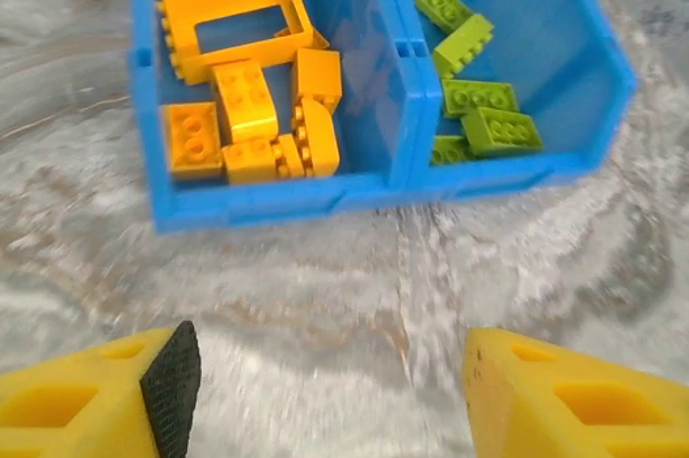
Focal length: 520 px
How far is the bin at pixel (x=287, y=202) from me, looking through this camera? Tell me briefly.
Somewhere near 30.7 centimeters.
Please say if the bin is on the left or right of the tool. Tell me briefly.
Left, I think.
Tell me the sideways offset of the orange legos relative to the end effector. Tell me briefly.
Estimate: 5.2 centimeters to the left.
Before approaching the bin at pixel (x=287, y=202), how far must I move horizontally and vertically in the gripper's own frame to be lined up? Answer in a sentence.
Shift 2.3 centimeters to the left and 8.1 centimeters down.
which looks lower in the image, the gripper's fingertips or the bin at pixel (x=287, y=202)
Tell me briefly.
The gripper's fingertips are lower in the image.
